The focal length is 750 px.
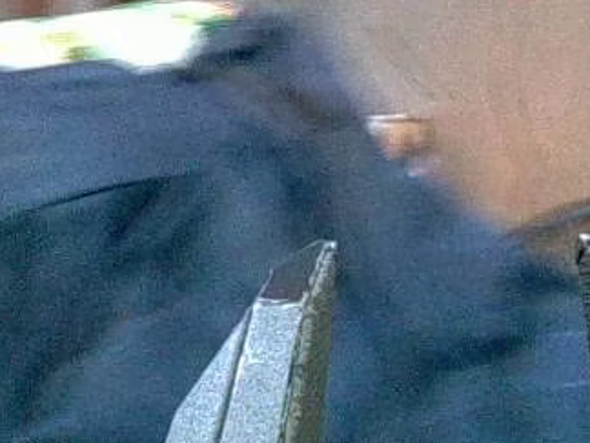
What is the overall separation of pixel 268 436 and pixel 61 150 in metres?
0.22

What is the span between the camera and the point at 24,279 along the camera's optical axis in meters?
0.24

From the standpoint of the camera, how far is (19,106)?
0.918ft

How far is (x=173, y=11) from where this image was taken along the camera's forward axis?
1.307 ft

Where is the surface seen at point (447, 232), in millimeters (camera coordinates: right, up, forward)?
(63, -4, 304)

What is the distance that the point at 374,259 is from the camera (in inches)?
10.87

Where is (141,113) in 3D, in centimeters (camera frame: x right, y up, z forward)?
(-5.9, 4.2, 29.4)

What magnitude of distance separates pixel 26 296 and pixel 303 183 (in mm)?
109

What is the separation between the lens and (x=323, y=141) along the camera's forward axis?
0.31 meters

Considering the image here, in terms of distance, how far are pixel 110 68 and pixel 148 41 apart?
0.05 metres

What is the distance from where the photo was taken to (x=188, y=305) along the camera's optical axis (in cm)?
24.4

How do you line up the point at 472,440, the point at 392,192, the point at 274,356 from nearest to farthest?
the point at 274,356, the point at 472,440, the point at 392,192

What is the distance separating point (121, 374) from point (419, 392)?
0.10 metres

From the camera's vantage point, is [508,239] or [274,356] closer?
[274,356]

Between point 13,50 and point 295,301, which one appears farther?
point 13,50

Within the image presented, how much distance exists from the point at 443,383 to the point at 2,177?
16.5cm

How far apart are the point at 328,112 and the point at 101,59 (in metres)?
0.10

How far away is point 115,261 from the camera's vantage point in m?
0.25

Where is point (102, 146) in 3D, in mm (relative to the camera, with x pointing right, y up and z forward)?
(-69, 27, 276)

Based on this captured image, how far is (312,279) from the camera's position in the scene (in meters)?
0.10

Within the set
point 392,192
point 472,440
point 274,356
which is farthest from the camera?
point 392,192

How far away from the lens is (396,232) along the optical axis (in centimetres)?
28.7
